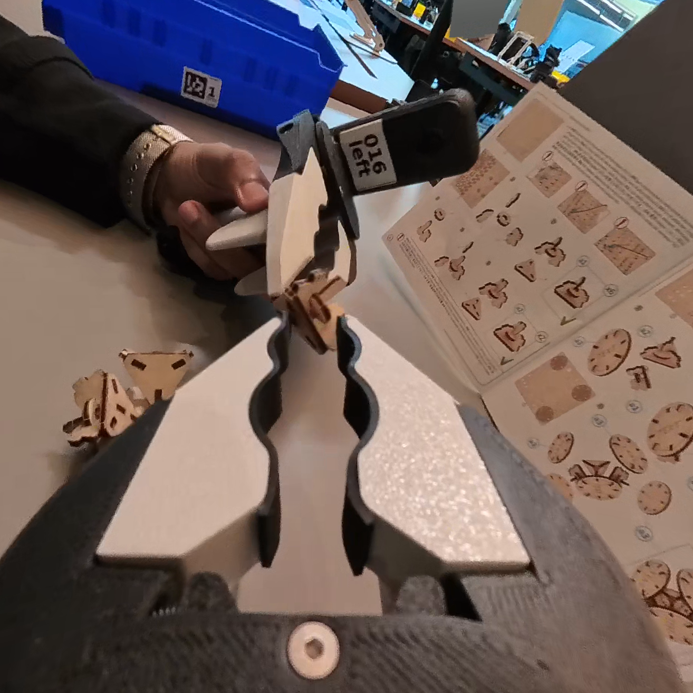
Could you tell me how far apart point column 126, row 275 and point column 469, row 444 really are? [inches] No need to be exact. 10in.
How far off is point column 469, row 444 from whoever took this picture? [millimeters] 85mm.
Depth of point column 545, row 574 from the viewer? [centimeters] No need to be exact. 6cm.
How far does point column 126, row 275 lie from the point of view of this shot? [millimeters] 260mm.
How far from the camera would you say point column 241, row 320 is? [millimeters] 274mm.
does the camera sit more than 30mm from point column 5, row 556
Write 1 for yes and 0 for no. 1
